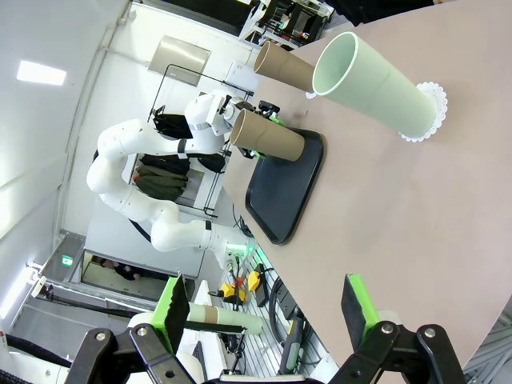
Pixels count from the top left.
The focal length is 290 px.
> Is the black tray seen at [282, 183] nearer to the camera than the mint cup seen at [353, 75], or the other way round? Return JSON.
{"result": "mint cup"}
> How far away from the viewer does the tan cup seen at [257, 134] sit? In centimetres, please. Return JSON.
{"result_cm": 60.7}
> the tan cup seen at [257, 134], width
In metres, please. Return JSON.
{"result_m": 0.071}
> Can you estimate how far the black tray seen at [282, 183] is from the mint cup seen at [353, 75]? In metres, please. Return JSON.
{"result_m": 0.452}
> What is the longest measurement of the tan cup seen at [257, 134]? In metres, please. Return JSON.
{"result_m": 0.167}
